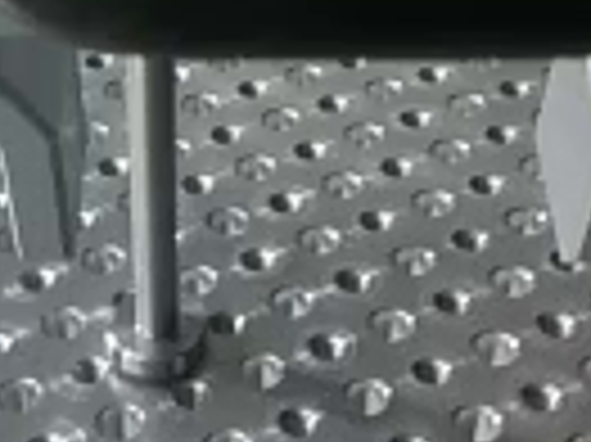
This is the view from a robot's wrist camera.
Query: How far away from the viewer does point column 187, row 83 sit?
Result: ~33.2 cm
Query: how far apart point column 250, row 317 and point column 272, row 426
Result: ~2.8 cm
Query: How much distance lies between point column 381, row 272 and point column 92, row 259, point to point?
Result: ~5.9 cm
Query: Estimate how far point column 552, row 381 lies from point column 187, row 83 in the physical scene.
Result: ~12.1 cm
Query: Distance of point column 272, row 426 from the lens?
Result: ~24.7 cm
